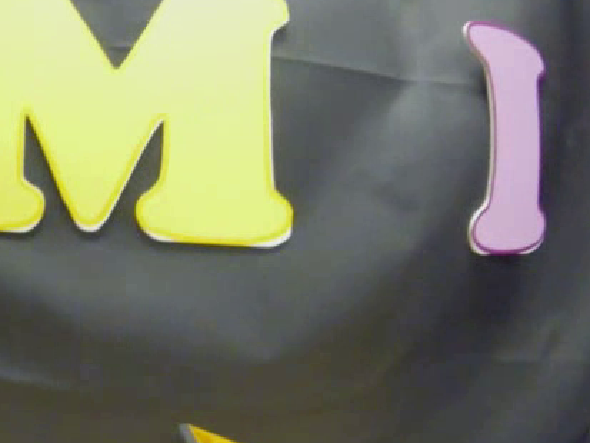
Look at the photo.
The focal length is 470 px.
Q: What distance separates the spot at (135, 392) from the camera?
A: Approximately 452 mm.
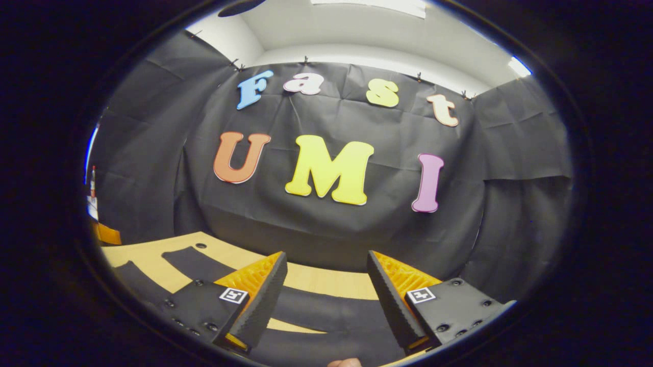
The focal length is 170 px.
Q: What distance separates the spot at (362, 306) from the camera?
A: Approximately 376 mm.
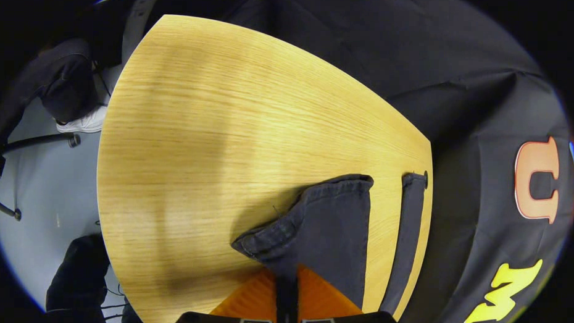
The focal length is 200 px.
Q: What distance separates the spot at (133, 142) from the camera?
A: Approximately 82 mm.
